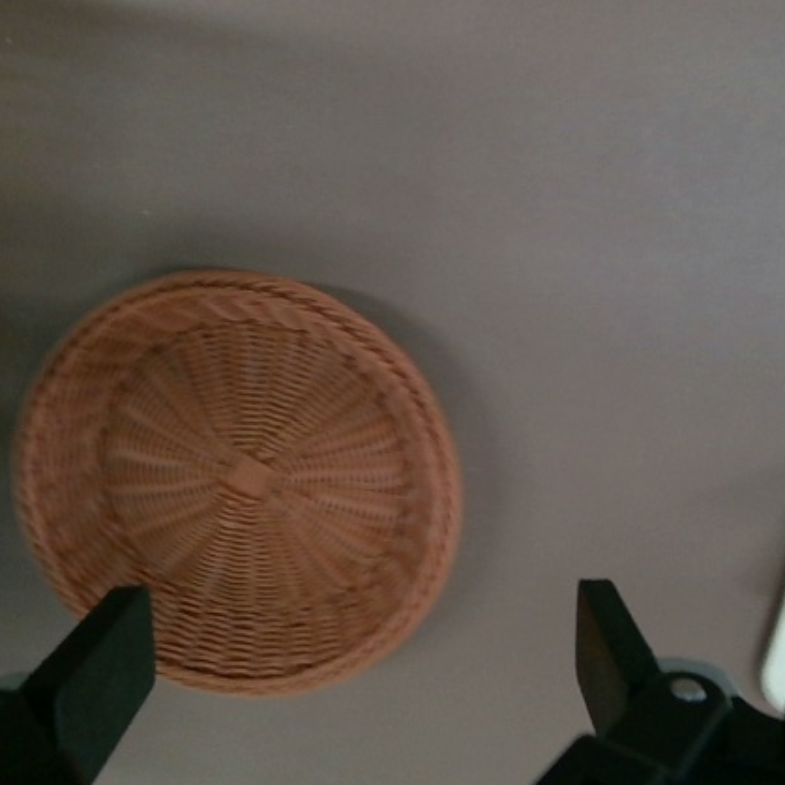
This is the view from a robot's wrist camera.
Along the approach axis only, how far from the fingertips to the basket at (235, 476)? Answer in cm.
34.0 centimetres
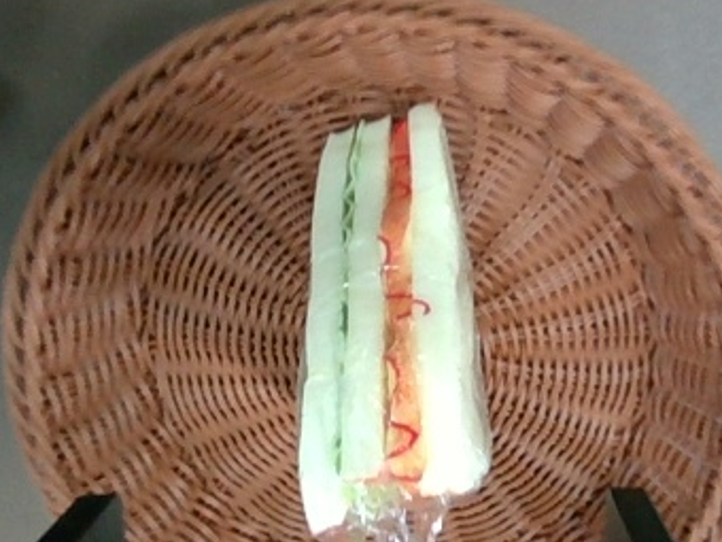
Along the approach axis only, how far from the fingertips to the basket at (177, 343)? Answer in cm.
18.6 centimetres
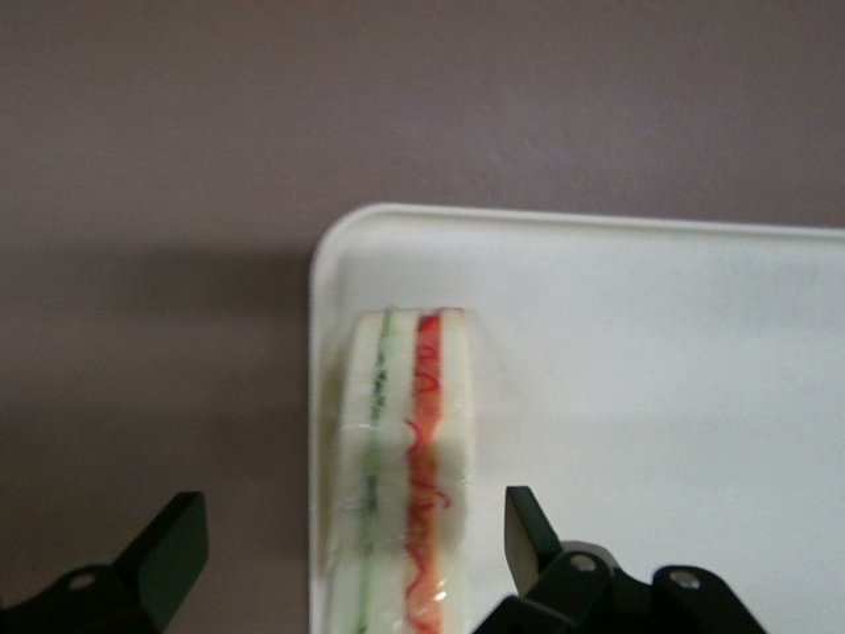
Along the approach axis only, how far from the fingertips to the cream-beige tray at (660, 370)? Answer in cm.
8.6 centimetres
